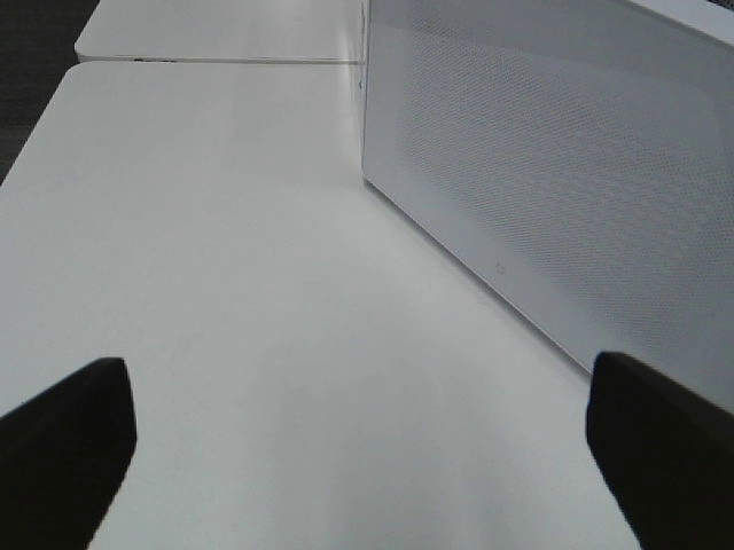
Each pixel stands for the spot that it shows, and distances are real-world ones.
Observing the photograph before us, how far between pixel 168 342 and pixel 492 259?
241 millimetres

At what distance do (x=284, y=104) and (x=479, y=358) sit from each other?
354mm

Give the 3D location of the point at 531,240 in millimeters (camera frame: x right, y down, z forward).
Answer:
(105, -6, 356)

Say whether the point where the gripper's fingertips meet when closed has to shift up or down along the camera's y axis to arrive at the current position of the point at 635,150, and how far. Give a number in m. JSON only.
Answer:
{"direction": "up", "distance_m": 0.078}

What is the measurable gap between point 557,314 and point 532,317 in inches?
1.10

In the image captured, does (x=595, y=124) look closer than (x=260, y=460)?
Yes

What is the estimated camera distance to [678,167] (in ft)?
0.829

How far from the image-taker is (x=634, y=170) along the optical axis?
27.2 cm

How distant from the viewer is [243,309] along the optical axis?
0.430 m

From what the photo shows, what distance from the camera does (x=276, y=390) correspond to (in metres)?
0.386

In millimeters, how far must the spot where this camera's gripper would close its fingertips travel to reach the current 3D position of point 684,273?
213

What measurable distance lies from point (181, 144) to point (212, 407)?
291mm

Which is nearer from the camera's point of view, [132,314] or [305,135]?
[132,314]

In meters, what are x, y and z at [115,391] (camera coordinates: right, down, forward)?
(-0.049, 0.028, 0.112)

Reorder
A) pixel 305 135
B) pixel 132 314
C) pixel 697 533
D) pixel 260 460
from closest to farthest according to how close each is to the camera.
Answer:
1. pixel 697 533
2. pixel 260 460
3. pixel 132 314
4. pixel 305 135

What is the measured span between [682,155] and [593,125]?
0.047 metres

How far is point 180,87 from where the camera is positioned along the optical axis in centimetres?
62.8

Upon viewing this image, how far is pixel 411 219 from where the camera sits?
49.2 centimetres

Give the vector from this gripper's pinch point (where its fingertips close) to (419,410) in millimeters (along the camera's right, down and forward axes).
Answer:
(36, 75, 256)

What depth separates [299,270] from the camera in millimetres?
456

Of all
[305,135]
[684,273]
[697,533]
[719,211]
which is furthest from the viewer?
[305,135]

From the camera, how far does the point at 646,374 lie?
0.106 m

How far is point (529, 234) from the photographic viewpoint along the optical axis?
356 mm

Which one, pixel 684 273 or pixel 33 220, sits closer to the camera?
pixel 684 273

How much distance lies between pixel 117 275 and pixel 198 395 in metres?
0.134

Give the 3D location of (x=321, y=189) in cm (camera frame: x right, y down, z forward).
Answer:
(-4.0, -5.6, 52.1)

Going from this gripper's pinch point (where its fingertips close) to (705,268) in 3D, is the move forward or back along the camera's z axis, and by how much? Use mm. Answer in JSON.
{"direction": "forward", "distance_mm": 138}
